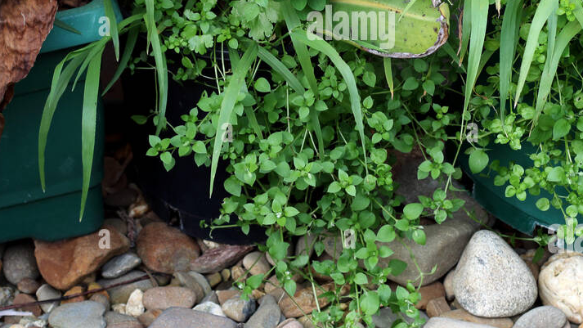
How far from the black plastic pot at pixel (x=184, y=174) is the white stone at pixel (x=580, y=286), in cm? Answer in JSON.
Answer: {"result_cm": 37.6}
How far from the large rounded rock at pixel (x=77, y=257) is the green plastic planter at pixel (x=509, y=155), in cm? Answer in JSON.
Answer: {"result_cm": 41.1}
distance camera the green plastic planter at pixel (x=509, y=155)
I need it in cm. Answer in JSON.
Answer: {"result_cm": 111.1}
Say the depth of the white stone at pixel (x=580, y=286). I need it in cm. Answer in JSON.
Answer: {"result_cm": 110.2}
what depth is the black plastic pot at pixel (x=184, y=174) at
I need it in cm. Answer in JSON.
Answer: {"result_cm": 114.2}
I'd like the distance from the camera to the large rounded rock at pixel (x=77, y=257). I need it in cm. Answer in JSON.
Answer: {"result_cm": 114.5}
